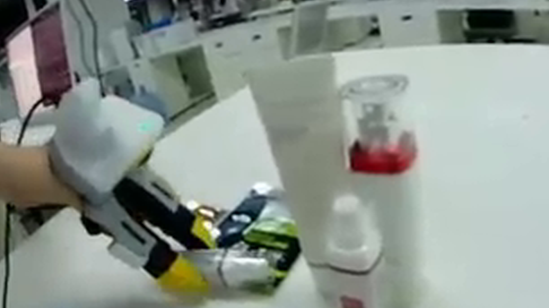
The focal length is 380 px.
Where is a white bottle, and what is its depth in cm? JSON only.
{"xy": [356, 240], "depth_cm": 19.6}
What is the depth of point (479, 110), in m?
0.544
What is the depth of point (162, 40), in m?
3.349
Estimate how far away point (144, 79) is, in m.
3.516
